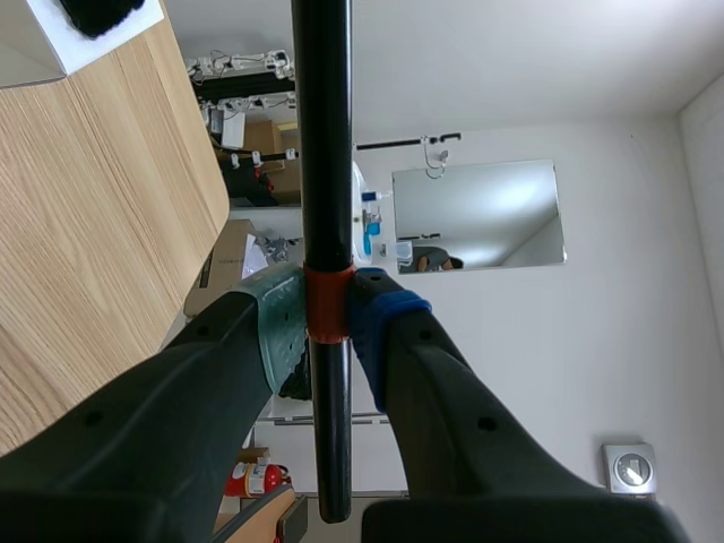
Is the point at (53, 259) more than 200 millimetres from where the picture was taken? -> Yes.
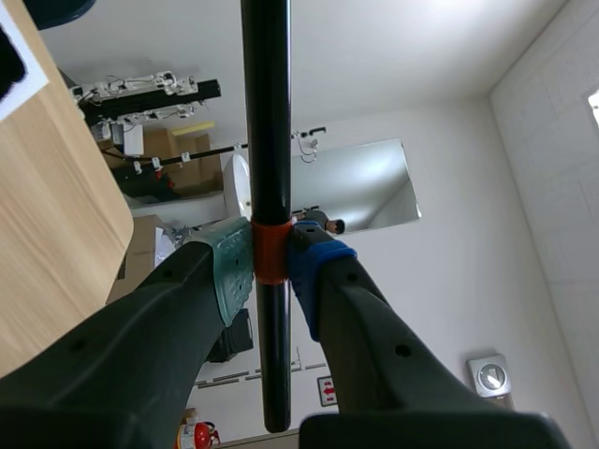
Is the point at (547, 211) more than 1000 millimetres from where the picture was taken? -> Yes.
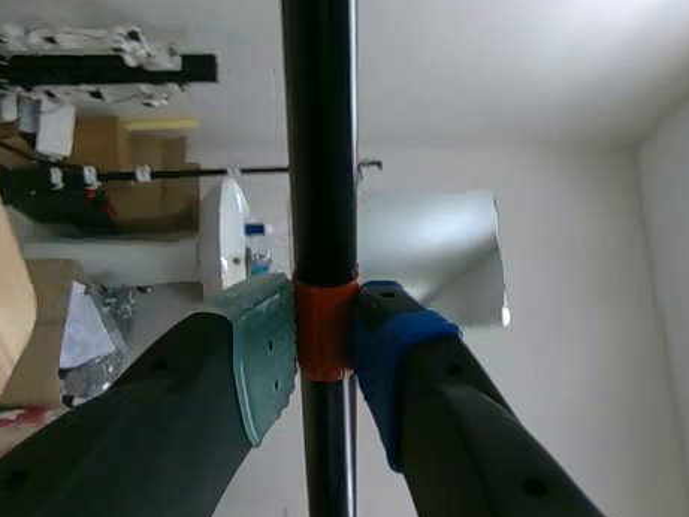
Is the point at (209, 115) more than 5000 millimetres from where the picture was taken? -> No.
